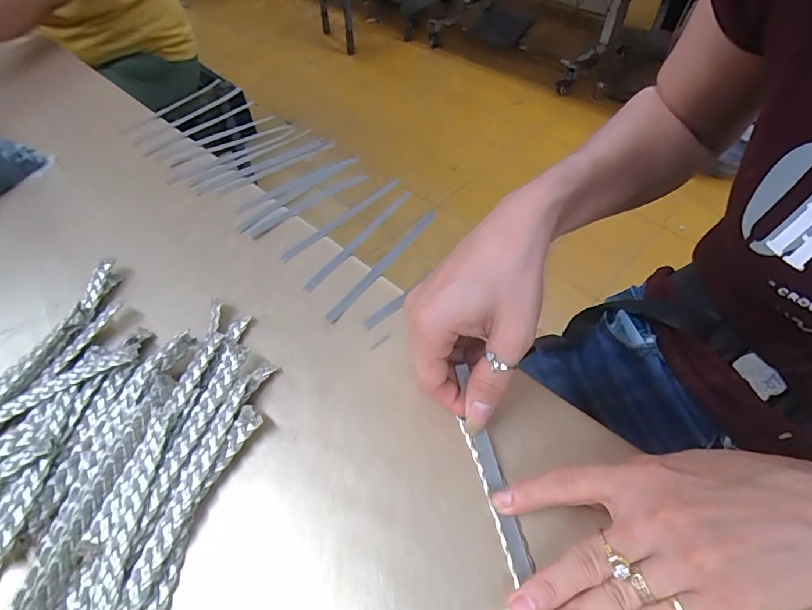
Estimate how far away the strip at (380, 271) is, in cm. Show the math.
Opposite edges: (434, 213), (328, 321)
Physical span ≈ 11.9 cm
Apparent span = √((434 - 328)² + (321 - 213)²) = 151 px
Focal length ≈ 450 px
Distance = focal length · physical span / apparent span = 450 · 11.9 / 151 = 35.5 cm
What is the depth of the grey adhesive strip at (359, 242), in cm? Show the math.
Opposite edges: (306, 290), (409, 193)
Physical span ≈ 11.7 cm
Apparent span = √((409 - 306)² + (290 - 193)²) = 141 px
Distance = focal length · physical span / apparent span = 450 · 11.7 / 141 = 37.3 cm
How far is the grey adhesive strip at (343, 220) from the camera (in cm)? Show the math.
Opposite edges: (281, 259), (397, 182)
Physical span ≈ 12.1 cm
Apparent span = √((397 - 281)² + (259 - 182)²) = 139 px
Distance = focal length · physical span / apparent span = 450 · 12.1 / 139 = 39.2 cm
